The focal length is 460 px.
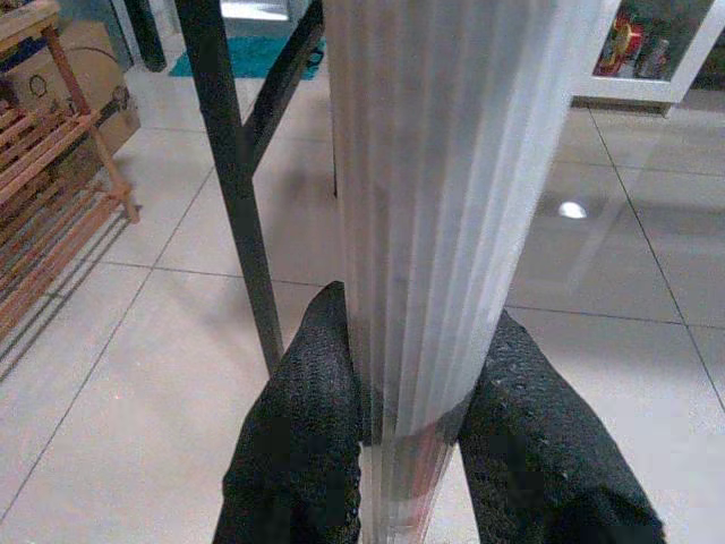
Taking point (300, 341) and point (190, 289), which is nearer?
point (300, 341)

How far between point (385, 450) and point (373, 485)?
0.067 ft

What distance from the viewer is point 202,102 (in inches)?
15.80

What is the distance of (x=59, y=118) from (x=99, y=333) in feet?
1.635

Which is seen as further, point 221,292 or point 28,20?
point 221,292

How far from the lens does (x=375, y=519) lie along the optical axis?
0.110 metres

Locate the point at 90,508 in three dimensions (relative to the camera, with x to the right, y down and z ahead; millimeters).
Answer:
(-426, 368, 710)

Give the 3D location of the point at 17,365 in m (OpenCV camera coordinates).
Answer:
(-0.661, 0.180, 0.871)

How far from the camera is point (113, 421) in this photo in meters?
0.796

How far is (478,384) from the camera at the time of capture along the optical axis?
69 mm

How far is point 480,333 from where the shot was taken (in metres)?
0.060

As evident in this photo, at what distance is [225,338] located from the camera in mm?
895

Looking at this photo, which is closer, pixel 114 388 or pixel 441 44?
pixel 441 44

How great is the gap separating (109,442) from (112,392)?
0.093 metres

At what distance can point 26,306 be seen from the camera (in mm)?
871

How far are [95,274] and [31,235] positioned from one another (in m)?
0.161

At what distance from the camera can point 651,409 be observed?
808 mm

